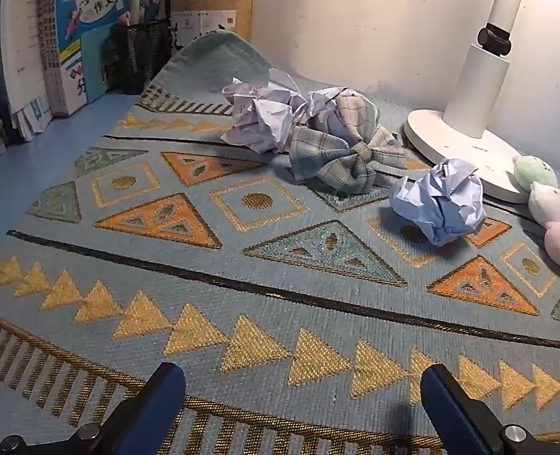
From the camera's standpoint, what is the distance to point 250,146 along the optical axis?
22.8 cm

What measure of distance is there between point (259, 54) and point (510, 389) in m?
0.383

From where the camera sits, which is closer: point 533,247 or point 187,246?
point 187,246

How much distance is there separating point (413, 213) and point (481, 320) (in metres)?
0.073

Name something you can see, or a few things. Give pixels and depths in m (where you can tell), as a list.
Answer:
- white desk lamp (473, 90): 0.260 m
- plaid bow (345, 152): 0.202 m
- three-ball dumpling plush (556, 224): 0.177 m
- patterned mat (252, 296): 0.145 m
- mesh pen holder (139, 59)
- crumpled paper ball (440, 206): 0.163 m

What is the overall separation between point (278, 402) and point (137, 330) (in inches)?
2.76

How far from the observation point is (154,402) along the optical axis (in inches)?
3.02

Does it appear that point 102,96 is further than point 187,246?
Yes

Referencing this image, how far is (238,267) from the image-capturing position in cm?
15.7

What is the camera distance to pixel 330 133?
0.218 m

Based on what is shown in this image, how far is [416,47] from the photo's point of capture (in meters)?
0.318

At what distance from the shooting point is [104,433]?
59mm

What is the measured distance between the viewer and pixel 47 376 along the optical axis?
10.3 cm

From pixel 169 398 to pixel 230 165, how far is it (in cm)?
17.0

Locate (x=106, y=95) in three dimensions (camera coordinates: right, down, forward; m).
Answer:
(-0.234, -0.187, 0.358)

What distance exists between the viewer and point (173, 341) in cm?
12.4

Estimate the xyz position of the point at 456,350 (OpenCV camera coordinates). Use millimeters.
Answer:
(86, 57, 127)

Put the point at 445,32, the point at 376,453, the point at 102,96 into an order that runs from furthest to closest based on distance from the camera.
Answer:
the point at 102,96 → the point at 445,32 → the point at 376,453
